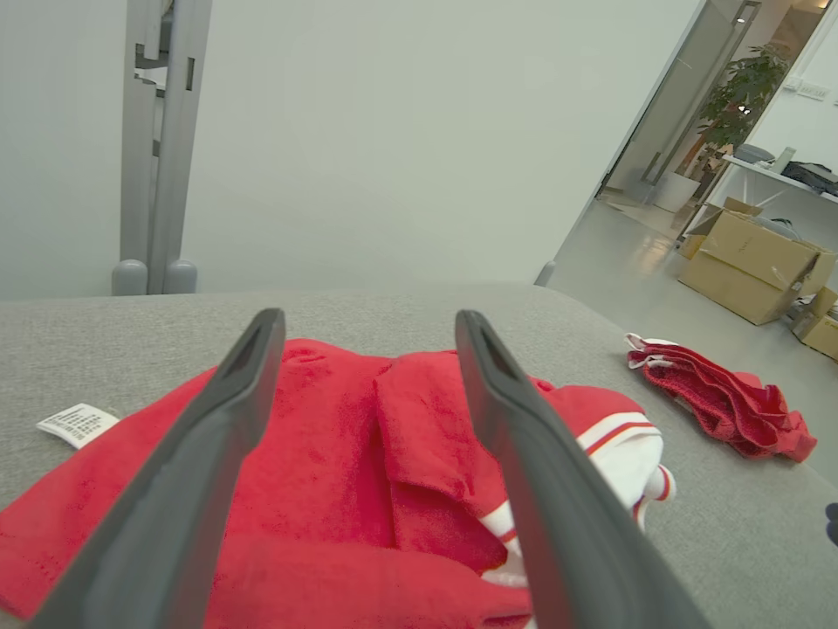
[request] What does the garment at (738, 407) measure across? Tell me briefly.
[reply] Around 5.6 cm, I'd say.
[request] Given the white label at (75, 425) and the garment at (738, 407), return the one closer to the camera. Tell me briefly.
[reply] That would be the white label.
